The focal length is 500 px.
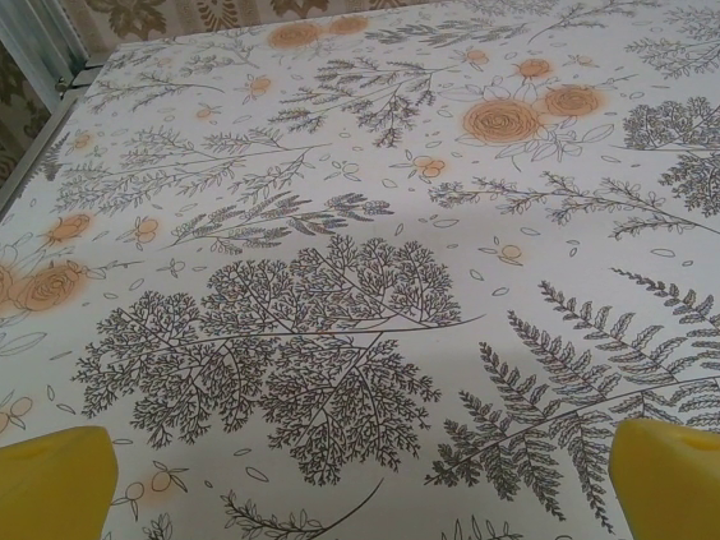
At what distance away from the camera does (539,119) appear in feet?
0.87

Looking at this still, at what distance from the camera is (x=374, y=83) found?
308mm

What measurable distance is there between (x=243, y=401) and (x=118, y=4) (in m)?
0.39

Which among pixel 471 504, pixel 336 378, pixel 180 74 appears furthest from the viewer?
pixel 180 74

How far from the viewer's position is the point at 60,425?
185mm

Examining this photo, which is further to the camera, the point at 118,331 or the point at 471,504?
the point at 118,331

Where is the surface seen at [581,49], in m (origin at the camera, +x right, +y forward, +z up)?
(0.136, 0.303, 0.136)

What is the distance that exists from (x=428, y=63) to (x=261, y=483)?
0.867 ft

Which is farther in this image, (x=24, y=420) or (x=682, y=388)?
(x=24, y=420)

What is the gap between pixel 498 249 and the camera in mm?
212

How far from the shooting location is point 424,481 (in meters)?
0.16

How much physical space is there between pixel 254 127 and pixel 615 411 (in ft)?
0.77

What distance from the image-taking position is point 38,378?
200 mm

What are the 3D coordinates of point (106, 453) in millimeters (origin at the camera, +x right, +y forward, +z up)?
(-48, 92, -34)

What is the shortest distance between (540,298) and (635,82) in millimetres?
163

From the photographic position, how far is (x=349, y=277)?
21.3cm

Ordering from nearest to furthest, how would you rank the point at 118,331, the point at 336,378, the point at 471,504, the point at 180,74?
the point at 471,504, the point at 336,378, the point at 118,331, the point at 180,74

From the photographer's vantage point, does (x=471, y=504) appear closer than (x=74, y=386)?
Yes

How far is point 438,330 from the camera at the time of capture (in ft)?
0.63

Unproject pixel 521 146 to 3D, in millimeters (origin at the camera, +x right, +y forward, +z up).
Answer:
(82, 253, 63)

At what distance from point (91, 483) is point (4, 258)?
0.703 feet

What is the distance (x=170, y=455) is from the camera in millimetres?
172

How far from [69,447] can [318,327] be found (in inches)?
4.81
